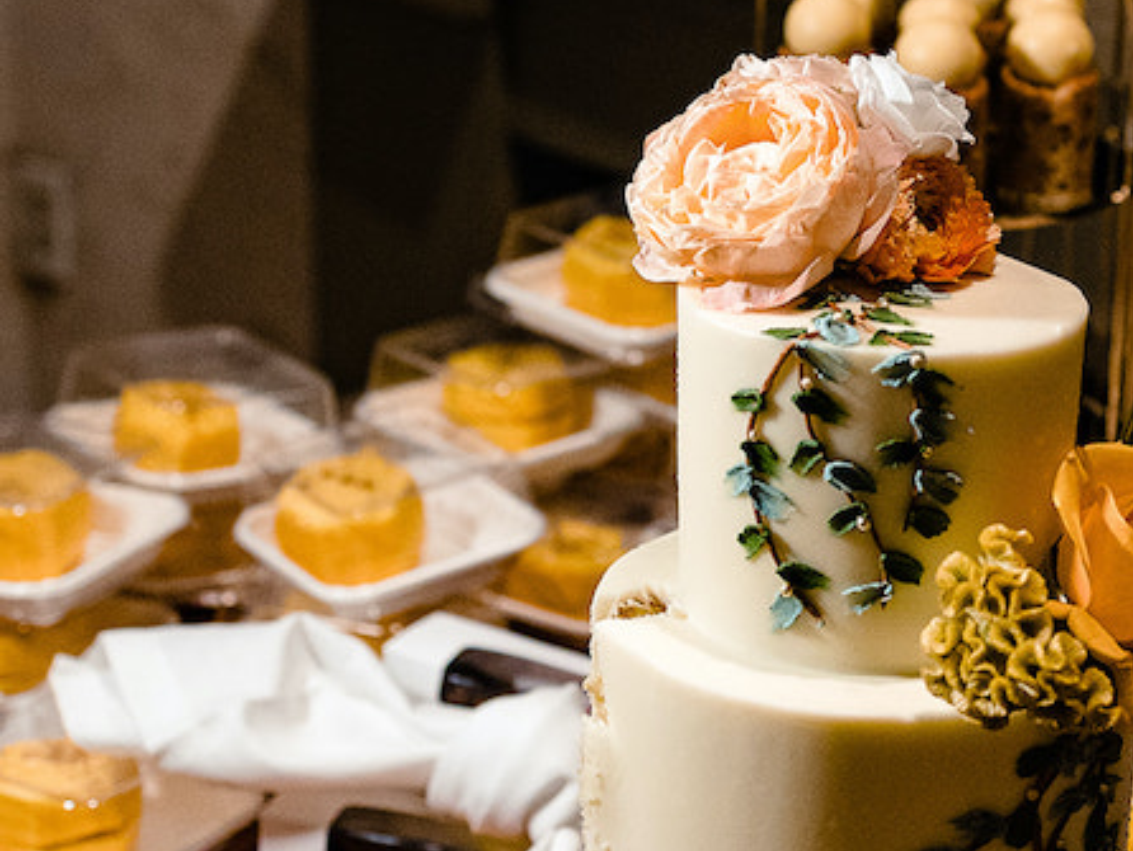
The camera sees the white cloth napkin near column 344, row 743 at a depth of 1.68 metres.
